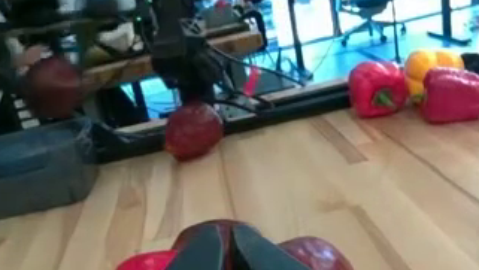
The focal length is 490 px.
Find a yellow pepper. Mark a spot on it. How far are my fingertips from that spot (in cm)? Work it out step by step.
Where the fingertips would meet: at (233, 253), depth ≈ 10.9 cm
Yellow pepper: at (423, 60), depth ≈ 65.5 cm
Ahead = object depth - fingertip depth = 65.5 - 10.9 = 54.6 cm
Right of the fingertips ≈ 31.1 cm
Down from the fingertips ≈ -16.9 cm
Distance = √(ahead² + right² + down²) = √(54.6² + 31.1² + (-16.9)²) = 65.1 cm
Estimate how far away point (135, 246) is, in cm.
50.4
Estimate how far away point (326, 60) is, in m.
3.965
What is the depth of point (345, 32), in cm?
399.8
